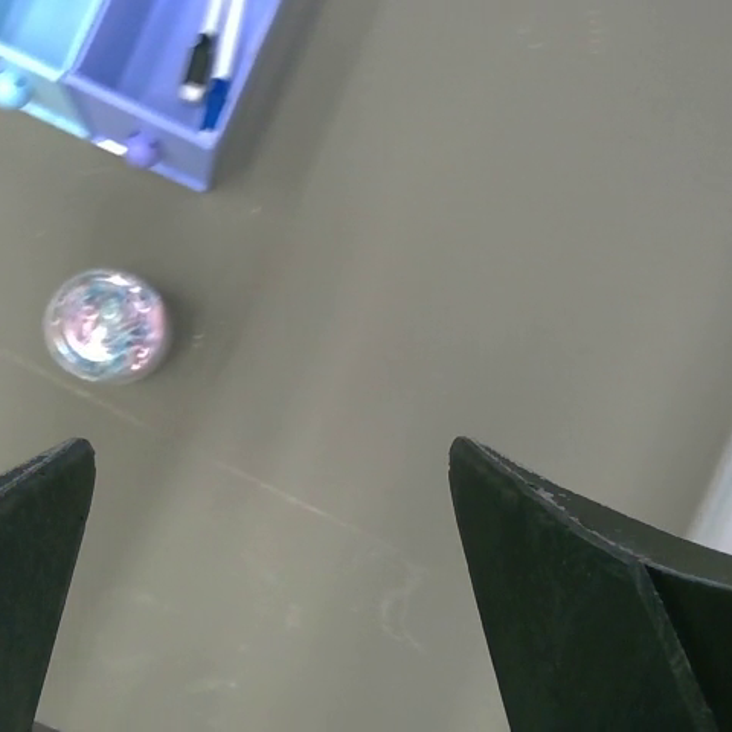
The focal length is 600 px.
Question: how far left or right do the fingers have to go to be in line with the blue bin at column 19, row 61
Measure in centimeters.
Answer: left: 11.9

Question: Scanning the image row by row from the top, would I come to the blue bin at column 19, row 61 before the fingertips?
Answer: yes

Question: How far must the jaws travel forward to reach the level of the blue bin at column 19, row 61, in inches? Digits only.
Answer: 8.1

